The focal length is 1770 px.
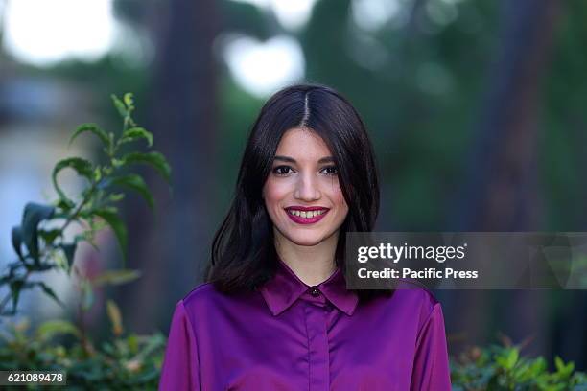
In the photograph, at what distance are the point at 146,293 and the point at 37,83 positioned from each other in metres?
20.7

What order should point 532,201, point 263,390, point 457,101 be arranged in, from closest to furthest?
point 263,390
point 532,201
point 457,101

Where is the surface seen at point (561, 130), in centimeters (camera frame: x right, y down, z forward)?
(546, -132, 3594)

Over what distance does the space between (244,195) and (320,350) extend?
758 millimetres

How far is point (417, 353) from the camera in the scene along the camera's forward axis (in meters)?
5.27

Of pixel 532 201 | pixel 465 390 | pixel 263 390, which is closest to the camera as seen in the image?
pixel 263 390

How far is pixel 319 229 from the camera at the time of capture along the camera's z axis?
534cm

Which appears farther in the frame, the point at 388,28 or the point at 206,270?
the point at 388,28

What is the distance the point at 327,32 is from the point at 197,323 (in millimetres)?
38170

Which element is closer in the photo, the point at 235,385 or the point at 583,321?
the point at 235,385

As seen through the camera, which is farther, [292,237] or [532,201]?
[532,201]

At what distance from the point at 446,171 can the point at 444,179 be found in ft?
2.59

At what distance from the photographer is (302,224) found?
5309mm

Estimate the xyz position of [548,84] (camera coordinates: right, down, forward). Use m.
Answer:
(5.02, -2.19, 34.84)

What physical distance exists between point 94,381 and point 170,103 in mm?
13658

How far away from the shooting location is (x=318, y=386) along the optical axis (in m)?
4.96

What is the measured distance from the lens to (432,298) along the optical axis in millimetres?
5436

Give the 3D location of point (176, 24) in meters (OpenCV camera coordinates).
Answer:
(-1.37, -2.01, 20.78)

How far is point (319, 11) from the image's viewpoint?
142 ft

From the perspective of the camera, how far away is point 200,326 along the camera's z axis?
5.24 m

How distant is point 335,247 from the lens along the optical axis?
221 inches

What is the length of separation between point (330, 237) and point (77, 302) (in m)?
1.81

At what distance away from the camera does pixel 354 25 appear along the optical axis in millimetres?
42905
